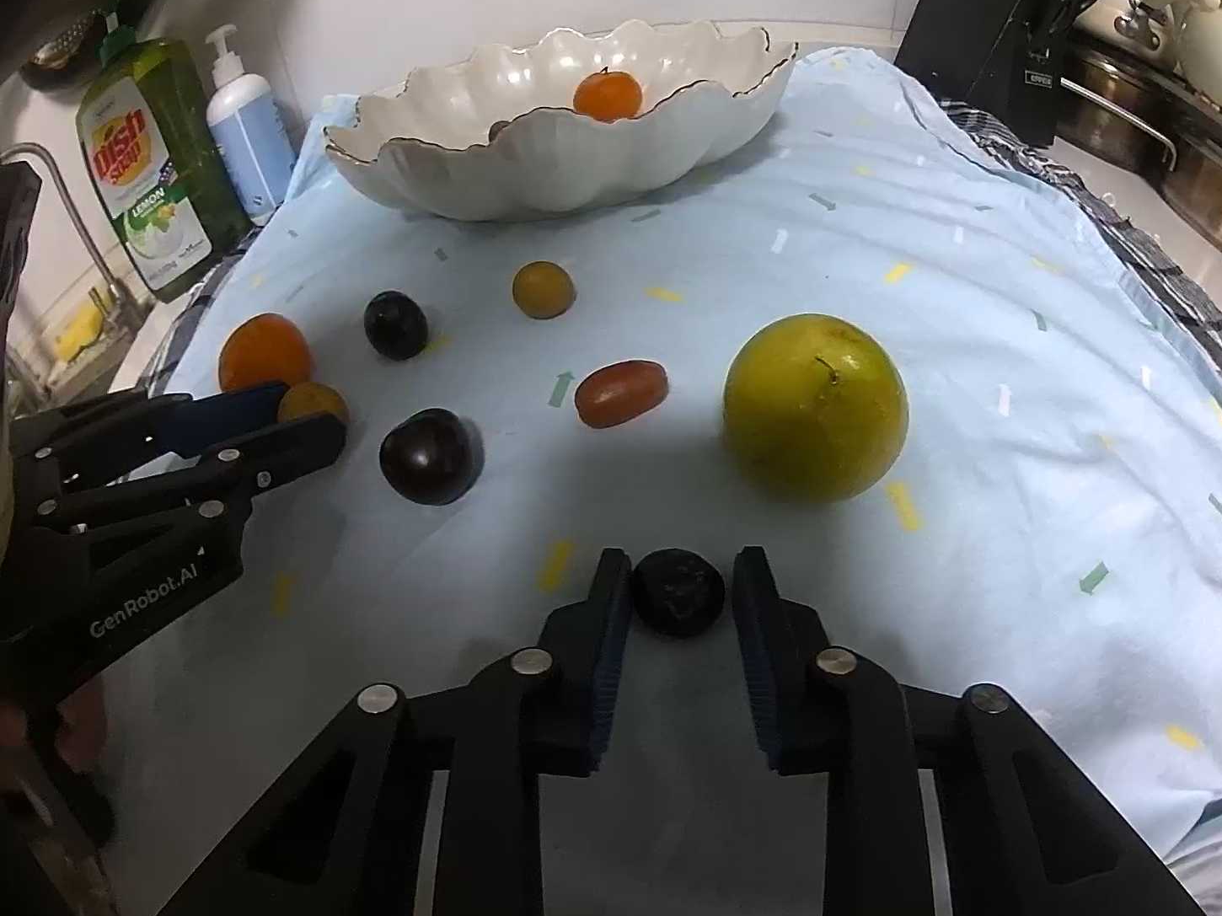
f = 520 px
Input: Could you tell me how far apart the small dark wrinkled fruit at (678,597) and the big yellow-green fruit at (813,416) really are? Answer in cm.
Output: around 5.1 cm
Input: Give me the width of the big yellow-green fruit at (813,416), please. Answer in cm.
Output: around 4.6 cm
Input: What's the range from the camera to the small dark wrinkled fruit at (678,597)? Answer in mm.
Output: around 113 mm
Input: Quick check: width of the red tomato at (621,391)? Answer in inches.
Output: around 0.7 in
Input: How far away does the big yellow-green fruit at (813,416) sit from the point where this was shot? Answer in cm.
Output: around 11.3 cm
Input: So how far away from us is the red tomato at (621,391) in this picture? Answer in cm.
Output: around 15.5 cm
